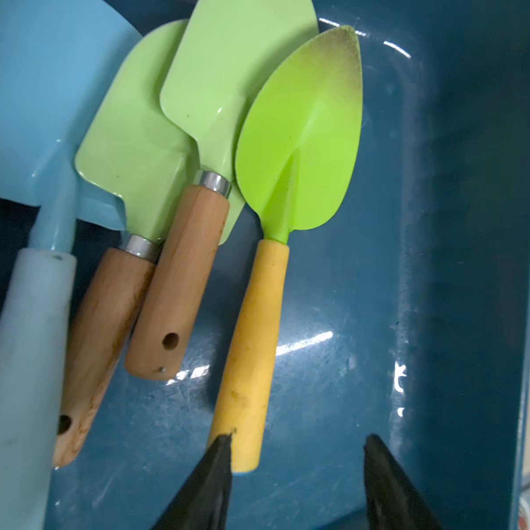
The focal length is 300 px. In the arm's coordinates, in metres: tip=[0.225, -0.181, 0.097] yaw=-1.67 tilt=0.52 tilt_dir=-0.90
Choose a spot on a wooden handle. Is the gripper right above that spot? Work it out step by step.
Wooden handle: at (179, 284)
Going straight down, the gripper lands at: (263, 358)
Offset right in the image ≈ -0.035 m
Offset up in the image ≈ 0.037 m
Image right, in the arm's axes = (cos(yaw), sin(yaw)) = (cos(-1.67), sin(-1.67)) = (-0.099, -0.995)
Image up, in the arm's axes = (-sin(yaw), cos(yaw)) = (0.995, -0.099)
Move = offset right × image right + offset up × image up = -0.035 × (-0.099, -0.995) + 0.037 × (0.995, -0.099) = (0.040, 0.031) m
Goal = tip + move = (0.225, -0.181) + (0.040, 0.031) = (0.265, -0.150) m
Length of the move = √(0.040² + 0.031²) = 0.051 m
Lined up (within 0.02 m)? 0.051 ≥ 0.02, so no
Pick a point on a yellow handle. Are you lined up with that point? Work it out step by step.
Yellow handle: at (249, 367)
Going straight down, the gripper lands at: (263, 358)
Offset right in the image ≈ -0.006 m
Offset up in the image ≈ -0.003 m
Image right, in the arm's axes = (cos(yaw), sin(yaw)) = (cos(-1.67), sin(-1.67)) = (-0.099, -0.995)
Image up, in the arm's axes = (-sin(yaw), cos(yaw)) = (0.995, -0.099)
Move = offset right × image right + offset up × image up = -0.006 × (-0.099, -0.995) + (-0.003) × (0.995, -0.099) = (-0.002, 0.006) m
Goal = tip + move = (0.225, -0.181) + (-0.002, 0.006) = (0.223, -0.175) m
Length of the move = √((-0.002)² + 0.006²) = 0.006 m
Lined up (within 0.02 m)? 0.006 < 0.02, so yes
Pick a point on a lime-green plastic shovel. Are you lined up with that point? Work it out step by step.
Lime-green plastic shovel: at (299, 138)
Going straight down, the gripper lands at: (263, 358)
Offset right in the image ≈ 0.024 m
Offset up in the image ≈ 0.101 m
Image right, in the arm's axes = (cos(yaw), sin(yaw)) = (cos(-1.67), sin(-1.67)) = (-0.099, -0.995)
Image up, in the arm's axes = (-sin(yaw), cos(yaw)) = (0.995, -0.099)
Move = offset right × image right + offset up × image up = 0.024 × (-0.099, -0.995) + 0.101 × (0.995, -0.099) = (0.098, -0.034) m
Goal = tip + move = (0.225, -0.181) + (0.098, -0.034) = (0.323, -0.215) m
Length of the move = √(0.098² + (-0.034)²) = 0.104 m
Lined up (within 0.02 m)? 0.104 ≥ 0.02, so no
